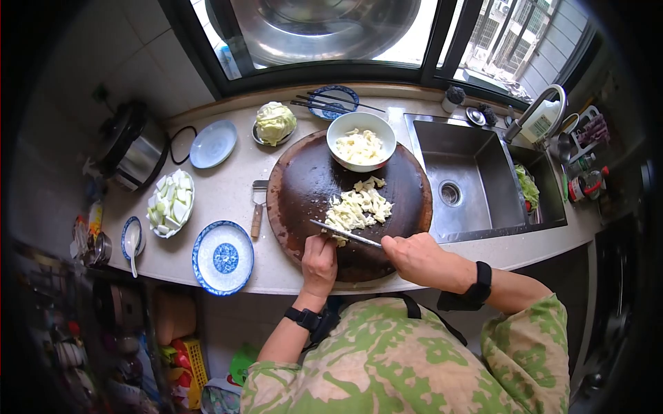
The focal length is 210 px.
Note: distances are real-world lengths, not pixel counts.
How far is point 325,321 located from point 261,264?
8.10 inches

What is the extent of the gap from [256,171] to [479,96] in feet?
2.697

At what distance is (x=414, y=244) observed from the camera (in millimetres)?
291

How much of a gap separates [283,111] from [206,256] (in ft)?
1.392

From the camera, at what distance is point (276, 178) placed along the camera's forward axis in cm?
48.7

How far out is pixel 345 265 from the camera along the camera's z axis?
0.428m

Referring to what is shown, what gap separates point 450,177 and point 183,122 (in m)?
1.049

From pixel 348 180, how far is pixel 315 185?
7.5cm

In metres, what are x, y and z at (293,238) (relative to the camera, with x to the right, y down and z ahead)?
(-0.080, 0.052, 0.452)

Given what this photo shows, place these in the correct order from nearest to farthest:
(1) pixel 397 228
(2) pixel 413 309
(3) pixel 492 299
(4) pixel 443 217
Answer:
(3) pixel 492 299, (2) pixel 413 309, (1) pixel 397 228, (4) pixel 443 217

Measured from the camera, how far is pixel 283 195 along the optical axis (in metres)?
0.477

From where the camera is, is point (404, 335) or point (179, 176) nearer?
point (404, 335)

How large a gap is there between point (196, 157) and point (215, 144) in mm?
78

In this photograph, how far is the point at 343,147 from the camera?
1.563 ft

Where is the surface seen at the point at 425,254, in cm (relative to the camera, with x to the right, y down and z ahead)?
(13.5, 5.8, 27.9)

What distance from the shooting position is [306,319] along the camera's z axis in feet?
1.176

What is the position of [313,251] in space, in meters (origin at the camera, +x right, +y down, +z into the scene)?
(-0.033, 0.067, 0.380)

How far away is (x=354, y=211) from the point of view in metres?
0.445

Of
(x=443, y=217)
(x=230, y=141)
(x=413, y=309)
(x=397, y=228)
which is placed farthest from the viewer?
(x=443, y=217)

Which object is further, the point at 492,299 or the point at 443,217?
the point at 443,217

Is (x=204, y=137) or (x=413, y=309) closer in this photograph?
(x=413, y=309)

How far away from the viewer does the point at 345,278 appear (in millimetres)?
427

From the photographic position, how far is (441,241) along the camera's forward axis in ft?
1.557
